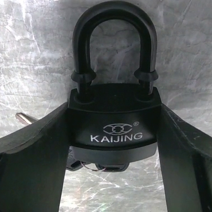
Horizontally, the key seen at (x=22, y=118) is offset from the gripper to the left.
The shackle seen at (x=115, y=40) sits 2 in from the gripper's fingertips.
